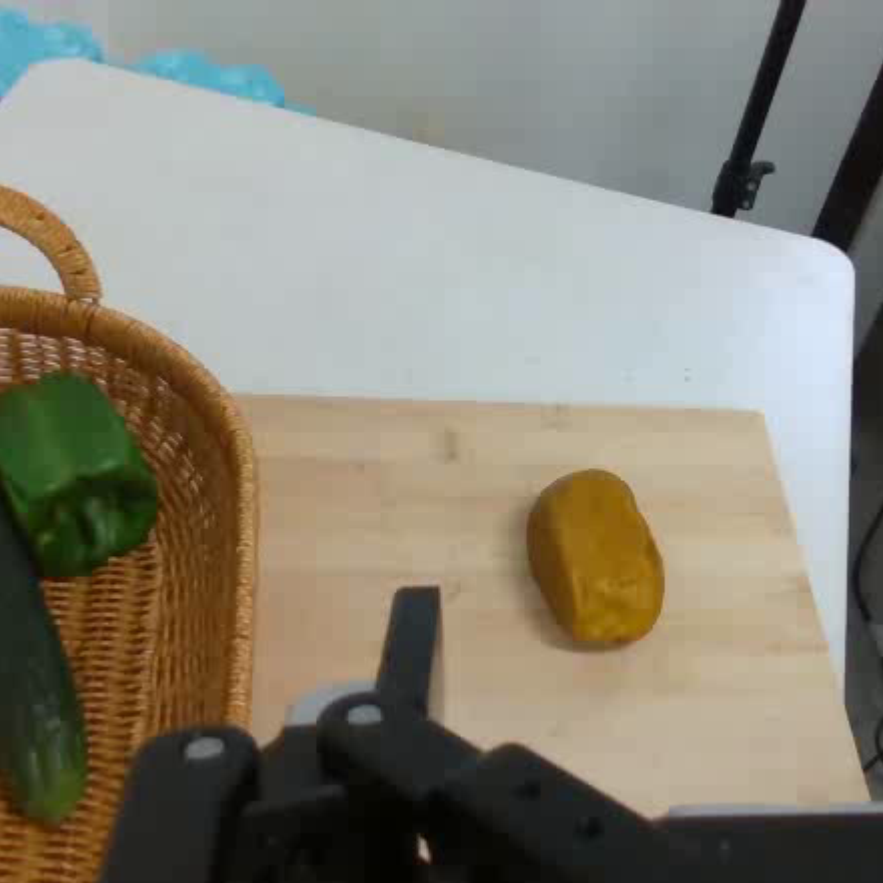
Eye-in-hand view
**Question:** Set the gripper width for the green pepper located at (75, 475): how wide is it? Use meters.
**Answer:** 0.058 m.

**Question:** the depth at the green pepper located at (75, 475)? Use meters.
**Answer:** 0.536 m.

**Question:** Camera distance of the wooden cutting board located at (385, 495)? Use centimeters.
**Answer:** 64.0 cm.

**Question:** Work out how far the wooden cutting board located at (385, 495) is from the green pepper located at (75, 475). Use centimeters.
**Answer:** 16.3 cm.

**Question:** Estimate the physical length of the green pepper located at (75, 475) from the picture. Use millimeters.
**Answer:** 88 mm.

